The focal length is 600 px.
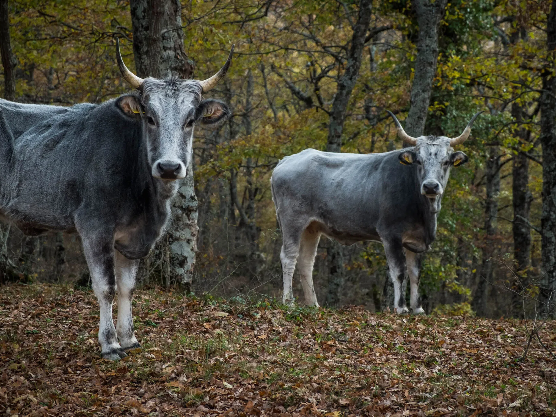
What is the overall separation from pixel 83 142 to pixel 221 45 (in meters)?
13.0

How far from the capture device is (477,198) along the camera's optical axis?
2349cm

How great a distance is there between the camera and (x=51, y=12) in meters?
17.9

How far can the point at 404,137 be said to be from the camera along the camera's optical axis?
11448mm

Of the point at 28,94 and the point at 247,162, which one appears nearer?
the point at 28,94

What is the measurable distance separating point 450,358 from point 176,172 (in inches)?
151

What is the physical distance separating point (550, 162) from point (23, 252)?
1293 cm

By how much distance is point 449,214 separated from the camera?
62.3 ft

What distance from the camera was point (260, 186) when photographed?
3528 cm

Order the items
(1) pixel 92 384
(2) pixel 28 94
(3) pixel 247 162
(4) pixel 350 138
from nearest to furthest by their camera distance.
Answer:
(1) pixel 92 384
(2) pixel 28 94
(4) pixel 350 138
(3) pixel 247 162

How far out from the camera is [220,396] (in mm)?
5413

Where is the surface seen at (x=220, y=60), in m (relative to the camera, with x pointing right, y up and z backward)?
(-2.03, 5.22, -21.29)

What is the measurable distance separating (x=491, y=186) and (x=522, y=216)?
172 inches

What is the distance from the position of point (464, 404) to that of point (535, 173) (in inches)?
1215

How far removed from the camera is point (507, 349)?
754 cm

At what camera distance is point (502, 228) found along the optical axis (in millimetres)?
35066

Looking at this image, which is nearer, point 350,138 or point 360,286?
point 350,138

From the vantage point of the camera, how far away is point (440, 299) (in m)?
30.8

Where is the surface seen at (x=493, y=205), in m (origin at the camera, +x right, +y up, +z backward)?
(8.95, 0.13, -24.85)

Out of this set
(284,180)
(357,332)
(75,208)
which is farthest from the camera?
(284,180)

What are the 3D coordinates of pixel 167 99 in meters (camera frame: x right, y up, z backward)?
(-1.19, 1.18, -6.54)

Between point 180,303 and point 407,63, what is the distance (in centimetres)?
1445
